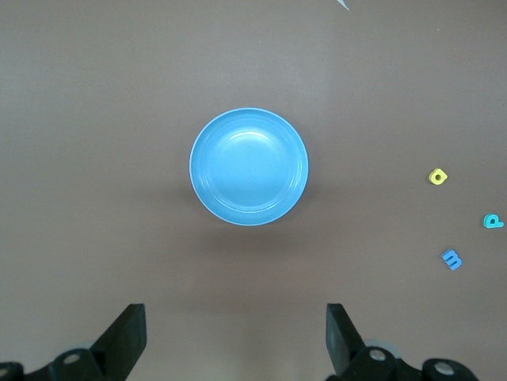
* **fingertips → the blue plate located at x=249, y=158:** 38.2 cm
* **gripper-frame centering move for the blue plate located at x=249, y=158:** 0.2 cm to the left and 9.1 cm up
